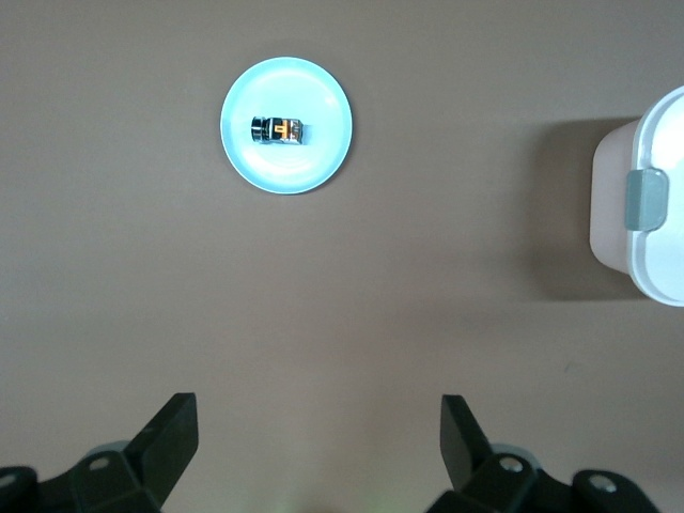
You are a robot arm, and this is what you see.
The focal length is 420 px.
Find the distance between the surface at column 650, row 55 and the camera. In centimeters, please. 55.6 cm.
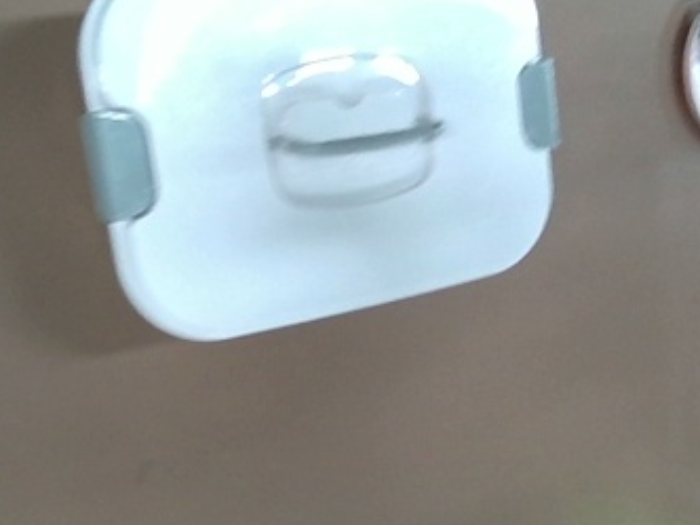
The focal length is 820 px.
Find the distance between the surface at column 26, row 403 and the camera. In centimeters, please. 61.9 cm.
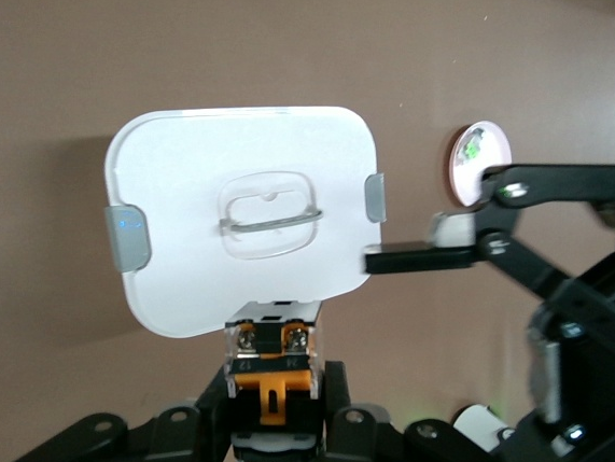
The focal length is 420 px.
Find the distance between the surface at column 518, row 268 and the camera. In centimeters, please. 18.3 cm.
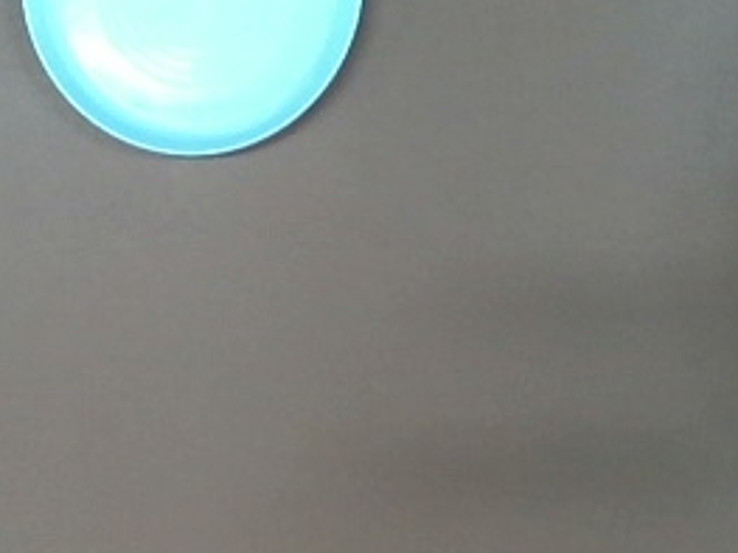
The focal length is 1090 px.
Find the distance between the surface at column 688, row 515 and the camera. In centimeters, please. 66.3 cm.
